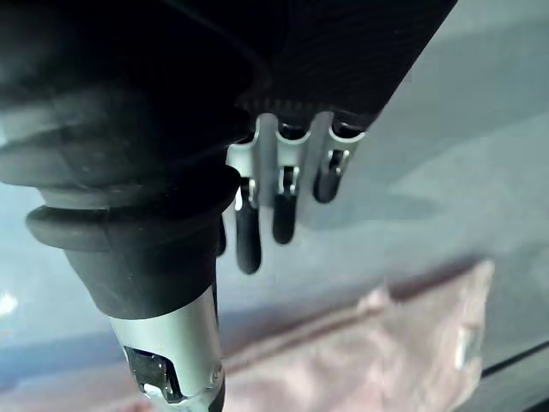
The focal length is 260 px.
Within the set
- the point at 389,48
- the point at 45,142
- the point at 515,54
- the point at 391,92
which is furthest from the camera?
the point at 515,54

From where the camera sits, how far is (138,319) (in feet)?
0.226

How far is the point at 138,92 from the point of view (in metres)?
0.040

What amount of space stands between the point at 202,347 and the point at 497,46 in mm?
210

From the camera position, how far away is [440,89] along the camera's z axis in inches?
5.66

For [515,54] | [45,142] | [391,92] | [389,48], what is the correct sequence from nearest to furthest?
[45,142] → [389,48] → [391,92] → [515,54]

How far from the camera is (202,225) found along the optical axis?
0.062 metres

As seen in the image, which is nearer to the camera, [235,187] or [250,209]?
[235,187]

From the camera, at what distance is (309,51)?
63mm

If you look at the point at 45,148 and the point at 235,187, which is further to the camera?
the point at 235,187

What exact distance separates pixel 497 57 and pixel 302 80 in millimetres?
144

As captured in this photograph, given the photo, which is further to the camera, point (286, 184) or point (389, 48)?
point (286, 184)

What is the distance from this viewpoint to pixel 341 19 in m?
0.056

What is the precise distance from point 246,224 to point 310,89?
97 mm

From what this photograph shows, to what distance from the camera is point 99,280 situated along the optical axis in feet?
0.203

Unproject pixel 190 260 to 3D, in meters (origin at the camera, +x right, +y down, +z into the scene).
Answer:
(-0.020, 0.012, 0.066)

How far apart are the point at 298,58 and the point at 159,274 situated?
0.212ft

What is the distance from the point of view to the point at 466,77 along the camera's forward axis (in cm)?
14.4

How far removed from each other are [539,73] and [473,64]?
0.164 ft

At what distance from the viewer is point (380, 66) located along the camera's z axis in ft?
0.238

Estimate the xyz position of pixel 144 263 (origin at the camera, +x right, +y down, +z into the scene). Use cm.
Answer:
(-2.9, 1.2, 6.0)

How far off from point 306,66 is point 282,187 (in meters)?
0.095

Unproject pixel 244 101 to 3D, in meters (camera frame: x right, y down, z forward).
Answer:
(-0.007, -0.032, 0.074)
